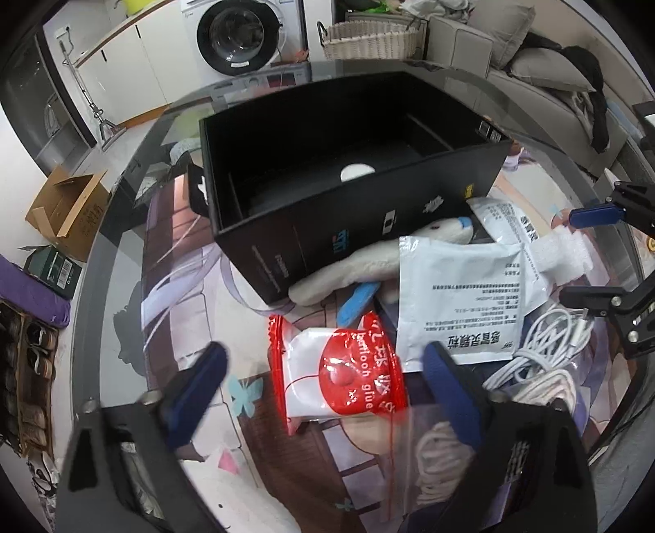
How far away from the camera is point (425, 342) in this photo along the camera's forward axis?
0.393 feet

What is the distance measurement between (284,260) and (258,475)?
12.3cm

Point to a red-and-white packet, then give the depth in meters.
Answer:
(339,373), 0.110 meters

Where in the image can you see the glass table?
(119, 229)

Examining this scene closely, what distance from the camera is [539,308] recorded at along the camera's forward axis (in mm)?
134

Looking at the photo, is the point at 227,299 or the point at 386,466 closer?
the point at 386,466

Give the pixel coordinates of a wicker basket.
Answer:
[368, 37]

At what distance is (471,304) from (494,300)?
0.015 meters

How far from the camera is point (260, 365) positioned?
13.5 cm

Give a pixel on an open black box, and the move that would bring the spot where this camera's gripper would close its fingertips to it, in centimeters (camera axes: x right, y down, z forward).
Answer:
(351, 180), offset (1.0, -7.0, -3.8)

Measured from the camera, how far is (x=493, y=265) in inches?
4.56

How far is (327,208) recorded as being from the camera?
10.0 cm

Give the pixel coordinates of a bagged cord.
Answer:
(446, 463)

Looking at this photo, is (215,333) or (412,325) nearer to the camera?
(412,325)

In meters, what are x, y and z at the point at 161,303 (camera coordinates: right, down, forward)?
(-0.122, 0.023, 0.156)

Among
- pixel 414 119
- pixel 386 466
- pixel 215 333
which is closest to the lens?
pixel 386 466

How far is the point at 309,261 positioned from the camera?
126mm

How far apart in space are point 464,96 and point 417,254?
397mm

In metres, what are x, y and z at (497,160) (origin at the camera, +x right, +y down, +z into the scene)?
(0.107, -0.070, 0.119)

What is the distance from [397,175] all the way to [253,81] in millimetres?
468

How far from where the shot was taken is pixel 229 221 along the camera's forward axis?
4.31 inches

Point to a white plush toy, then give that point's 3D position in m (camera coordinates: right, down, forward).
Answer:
(368, 262), at (0.021, -0.005, 0.123)

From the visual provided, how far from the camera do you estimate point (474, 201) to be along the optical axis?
0.467 feet
